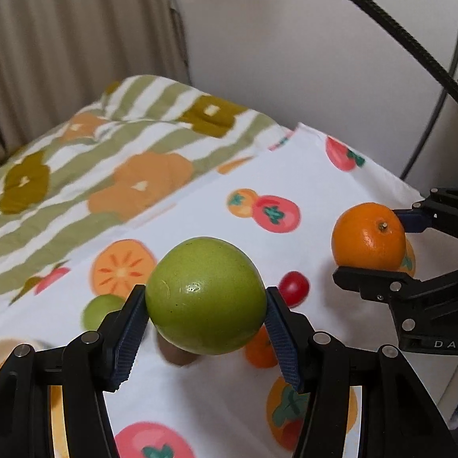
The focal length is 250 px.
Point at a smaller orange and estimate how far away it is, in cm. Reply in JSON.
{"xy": [368, 235], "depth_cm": 13.4}
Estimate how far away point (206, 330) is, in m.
0.087
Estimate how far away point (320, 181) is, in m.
0.321
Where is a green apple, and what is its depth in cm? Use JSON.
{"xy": [204, 290], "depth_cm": 9.0}
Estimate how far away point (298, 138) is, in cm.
36.7
